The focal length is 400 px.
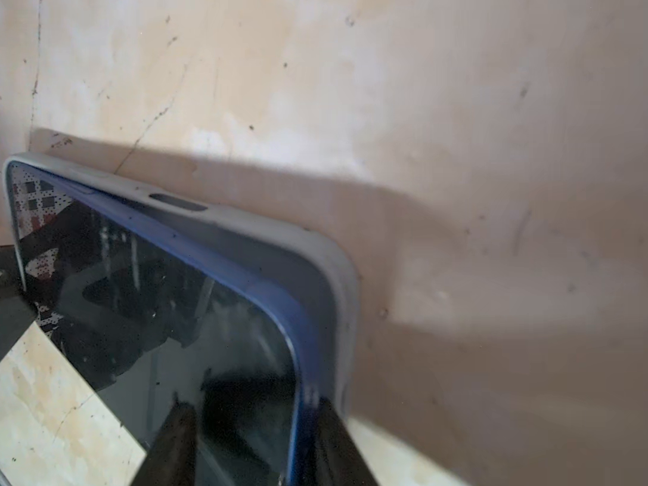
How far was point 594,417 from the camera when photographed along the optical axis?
0.275 ft

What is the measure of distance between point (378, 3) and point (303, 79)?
0.066ft

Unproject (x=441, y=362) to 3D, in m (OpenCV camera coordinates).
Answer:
(0.023, 0.023, 0.093)

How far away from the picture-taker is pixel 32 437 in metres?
0.237

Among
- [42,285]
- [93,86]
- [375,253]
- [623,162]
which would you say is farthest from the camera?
[42,285]

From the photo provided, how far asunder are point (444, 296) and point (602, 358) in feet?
0.083

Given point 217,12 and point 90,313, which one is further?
point 90,313

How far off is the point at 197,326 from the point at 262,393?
2.0cm

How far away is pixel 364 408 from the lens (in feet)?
0.349

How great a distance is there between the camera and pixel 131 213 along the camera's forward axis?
99mm

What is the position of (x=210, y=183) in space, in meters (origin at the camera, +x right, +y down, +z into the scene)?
(-0.032, -0.015, 0.106)

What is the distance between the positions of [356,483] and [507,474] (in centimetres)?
3.8

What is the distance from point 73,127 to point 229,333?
0.326ft

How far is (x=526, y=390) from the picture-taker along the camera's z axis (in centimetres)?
8.7

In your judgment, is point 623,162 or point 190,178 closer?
point 623,162

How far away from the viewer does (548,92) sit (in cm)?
7.0

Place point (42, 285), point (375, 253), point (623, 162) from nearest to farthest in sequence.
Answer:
1. point (623, 162)
2. point (375, 253)
3. point (42, 285)

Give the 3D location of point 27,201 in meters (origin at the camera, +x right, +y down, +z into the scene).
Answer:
(-0.109, -0.014, 0.128)

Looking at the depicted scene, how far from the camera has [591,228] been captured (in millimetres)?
74

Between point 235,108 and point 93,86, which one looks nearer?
point 235,108

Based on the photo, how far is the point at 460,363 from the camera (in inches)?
3.60

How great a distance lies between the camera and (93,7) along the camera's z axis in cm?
10.6

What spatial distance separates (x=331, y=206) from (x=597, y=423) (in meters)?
0.059
